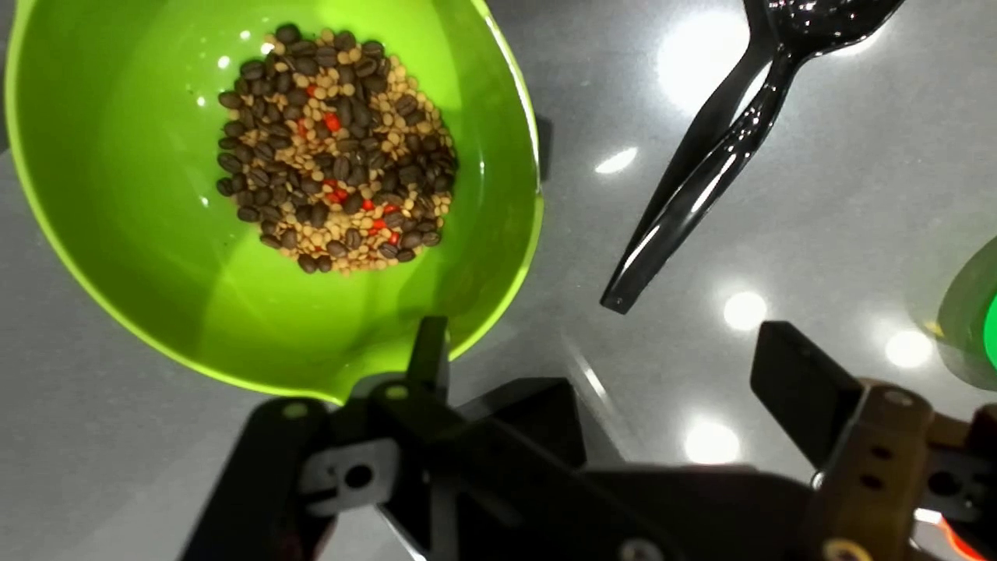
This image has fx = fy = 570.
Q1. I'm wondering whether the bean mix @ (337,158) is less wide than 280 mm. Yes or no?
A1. Yes.

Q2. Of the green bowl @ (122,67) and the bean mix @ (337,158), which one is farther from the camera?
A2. The bean mix.

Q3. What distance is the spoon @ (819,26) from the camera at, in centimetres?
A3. 24.6 cm.

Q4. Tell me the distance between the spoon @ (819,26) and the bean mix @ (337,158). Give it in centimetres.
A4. 22.3 cm.

